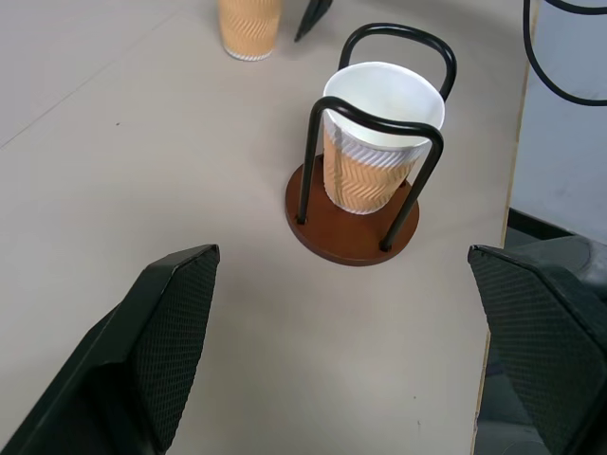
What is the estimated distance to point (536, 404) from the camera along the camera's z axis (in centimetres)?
7.5

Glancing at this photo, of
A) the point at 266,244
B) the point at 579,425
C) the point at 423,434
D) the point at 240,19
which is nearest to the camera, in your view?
the point at 579,425

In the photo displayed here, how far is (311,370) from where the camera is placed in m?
0.227

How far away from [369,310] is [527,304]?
180 millimetres

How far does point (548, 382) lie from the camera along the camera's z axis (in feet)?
0.234

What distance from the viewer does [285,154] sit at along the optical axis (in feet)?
1.050

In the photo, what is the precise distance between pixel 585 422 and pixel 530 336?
18 mm

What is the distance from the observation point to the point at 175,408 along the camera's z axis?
7.4 cm

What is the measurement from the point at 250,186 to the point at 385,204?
0.349 ft

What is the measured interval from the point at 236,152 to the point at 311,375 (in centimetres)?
19.0

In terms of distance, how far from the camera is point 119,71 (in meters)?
0.361

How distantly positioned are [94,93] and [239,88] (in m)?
0.134

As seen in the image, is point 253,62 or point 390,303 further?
point 253,62

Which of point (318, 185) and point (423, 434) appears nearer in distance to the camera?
point (423, 434)

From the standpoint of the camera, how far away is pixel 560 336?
0.222 feet

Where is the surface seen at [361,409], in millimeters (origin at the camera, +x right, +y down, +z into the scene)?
(34, 107, 221)

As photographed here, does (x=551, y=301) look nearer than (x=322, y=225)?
Yes

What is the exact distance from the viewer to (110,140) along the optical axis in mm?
313

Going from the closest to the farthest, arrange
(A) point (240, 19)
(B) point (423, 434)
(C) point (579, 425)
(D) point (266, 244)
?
(C) point (579, 425) < (B) point (423, 434) < (D) point (266, 244) < (A) point (240, 19)

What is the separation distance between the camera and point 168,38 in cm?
39.4

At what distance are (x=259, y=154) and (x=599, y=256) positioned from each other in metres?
0.360

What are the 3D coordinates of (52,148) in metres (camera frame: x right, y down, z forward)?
(-0.207, -0.067, 0.304)

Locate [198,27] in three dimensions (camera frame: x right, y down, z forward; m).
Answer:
(-0.116, -0.223, 0.407)
